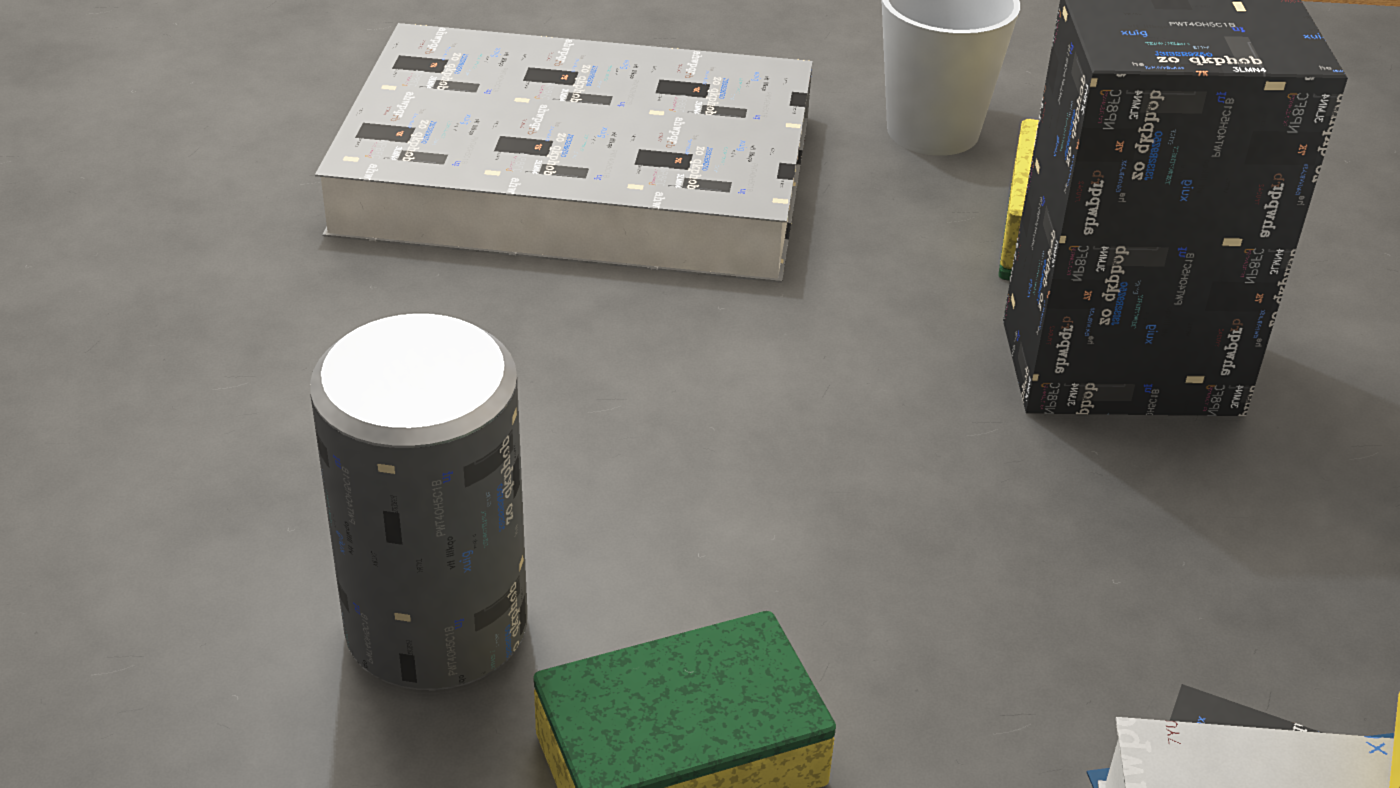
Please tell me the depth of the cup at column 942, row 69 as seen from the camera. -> Roughly 867 mm from the viewpoint.
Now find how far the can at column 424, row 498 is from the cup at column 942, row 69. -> They're about 418 mm apart.
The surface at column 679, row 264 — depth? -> That's 819 mm.
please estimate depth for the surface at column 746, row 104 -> It's about 872 mm away.
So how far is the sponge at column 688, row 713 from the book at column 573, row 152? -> Roughly 341 mm in a straight line.
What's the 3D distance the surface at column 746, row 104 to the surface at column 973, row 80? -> I'd say 113 mm.
